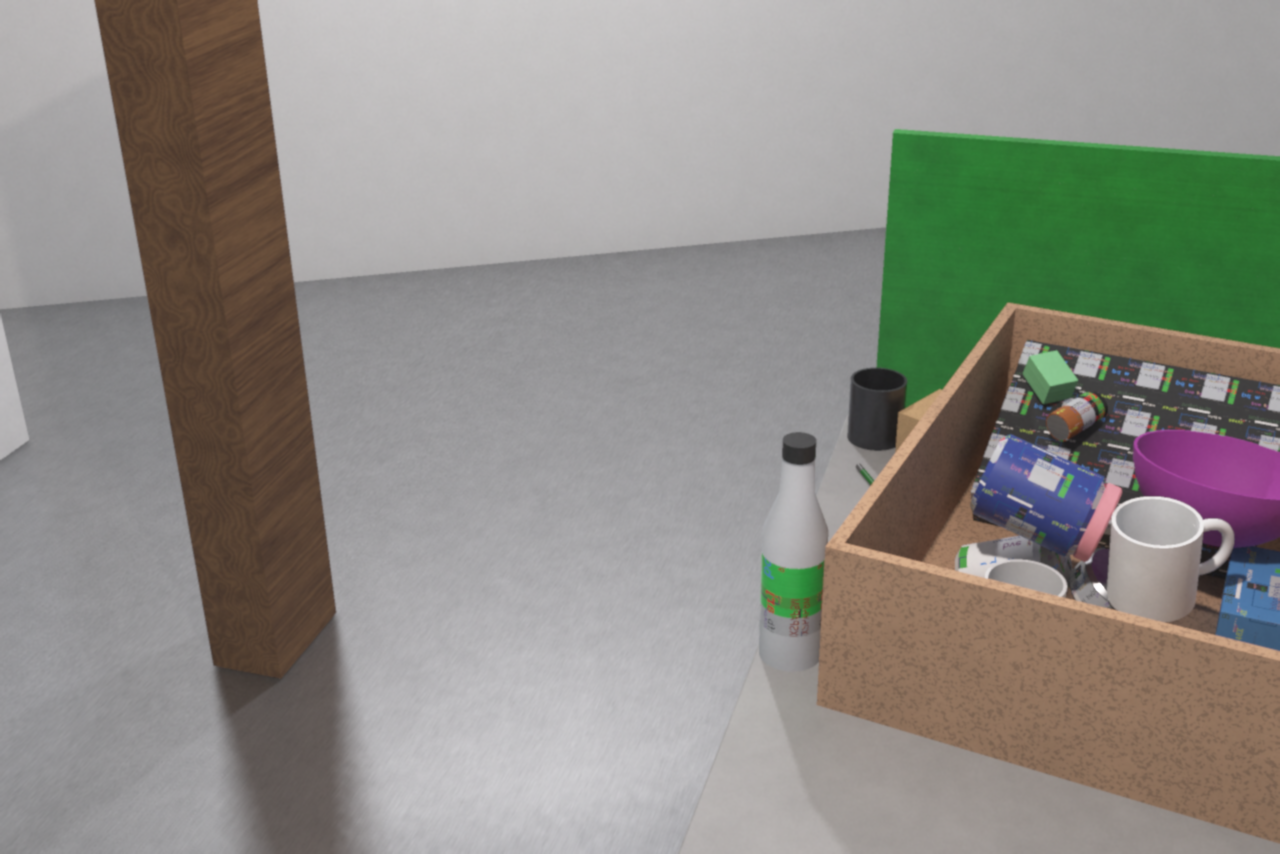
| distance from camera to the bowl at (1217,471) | 1.51 meters. |
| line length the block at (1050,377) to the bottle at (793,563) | 0.45 meters. |
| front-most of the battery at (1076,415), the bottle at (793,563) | The bottle. |
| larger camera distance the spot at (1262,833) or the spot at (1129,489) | The spot at (1129,489). |
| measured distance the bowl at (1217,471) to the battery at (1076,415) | 0.15 meters. |
